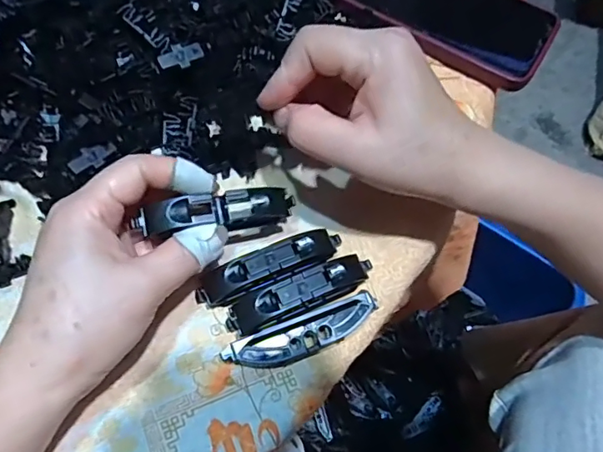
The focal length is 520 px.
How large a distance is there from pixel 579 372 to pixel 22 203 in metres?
0.355

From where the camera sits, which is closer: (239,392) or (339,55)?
(339,55)

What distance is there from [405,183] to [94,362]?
0.152 metres

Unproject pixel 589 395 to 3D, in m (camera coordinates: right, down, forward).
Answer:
(0.181, 0.107, 0.327)

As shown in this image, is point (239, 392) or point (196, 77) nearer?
point (239, 392)

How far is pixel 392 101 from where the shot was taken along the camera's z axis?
0.225 meters

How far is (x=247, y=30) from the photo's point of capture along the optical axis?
318 millimetres

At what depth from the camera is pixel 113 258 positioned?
0.226 meters

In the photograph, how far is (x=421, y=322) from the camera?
0.989m

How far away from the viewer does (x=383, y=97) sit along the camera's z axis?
226 millimetres

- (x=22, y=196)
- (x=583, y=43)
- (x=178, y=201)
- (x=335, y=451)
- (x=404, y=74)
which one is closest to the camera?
(x=404, y=74)

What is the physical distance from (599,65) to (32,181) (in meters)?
1.572

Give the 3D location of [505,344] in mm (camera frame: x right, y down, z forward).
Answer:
(229, 133, 587)

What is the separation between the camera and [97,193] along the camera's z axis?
22.9 cm

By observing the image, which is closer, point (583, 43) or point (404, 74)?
point (404, 74)

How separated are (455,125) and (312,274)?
101mm

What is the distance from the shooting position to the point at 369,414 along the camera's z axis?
875 millimetres

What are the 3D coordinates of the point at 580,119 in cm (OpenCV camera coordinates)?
(71.6, -27.3, 133.8)

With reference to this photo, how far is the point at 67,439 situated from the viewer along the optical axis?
0.249 m

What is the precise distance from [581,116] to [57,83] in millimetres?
1369

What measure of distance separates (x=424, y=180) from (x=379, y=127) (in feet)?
0.105

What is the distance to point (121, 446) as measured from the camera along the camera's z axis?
0.248 m

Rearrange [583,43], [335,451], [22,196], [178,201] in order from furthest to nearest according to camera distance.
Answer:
[583,43] > [335,451] > [22,196] > [178,201]
